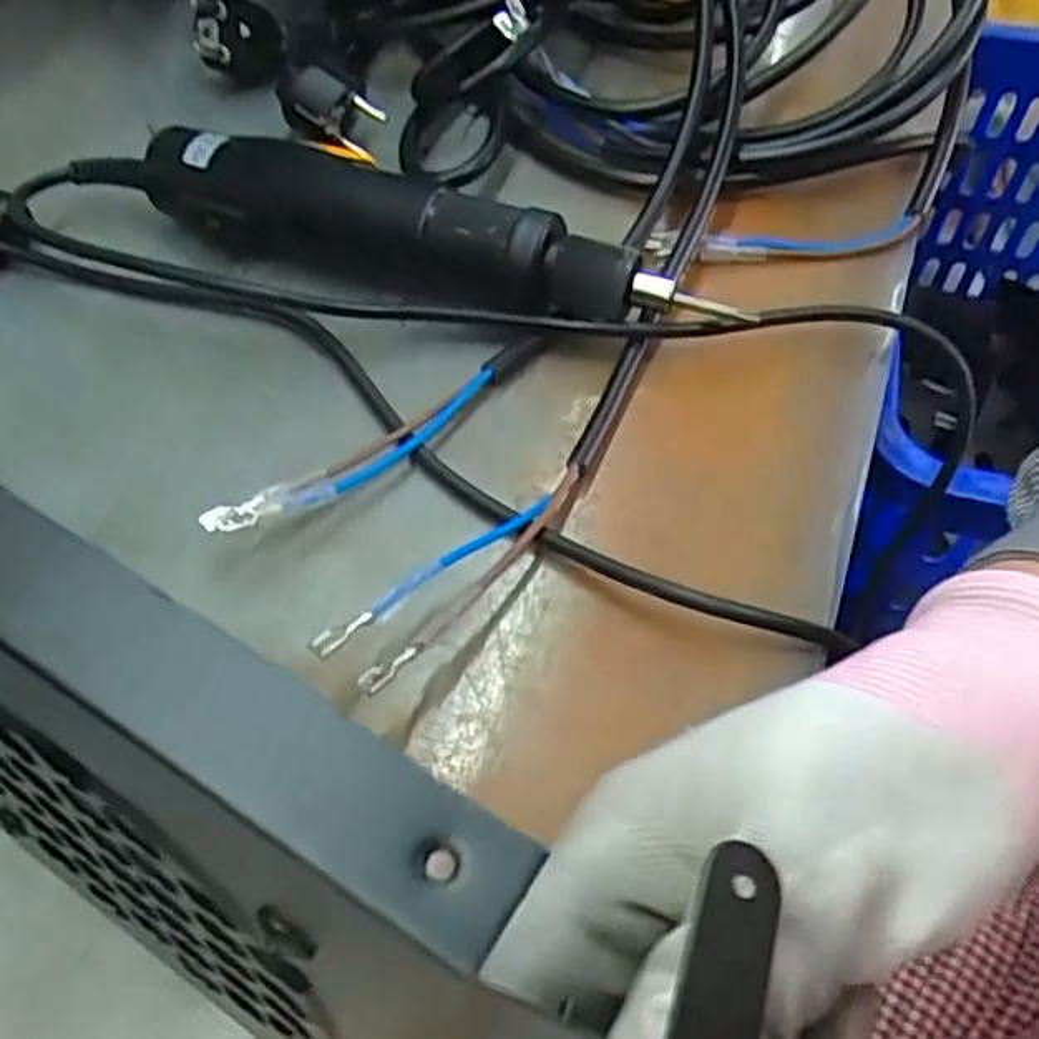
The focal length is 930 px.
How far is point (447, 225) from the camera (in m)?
0.348
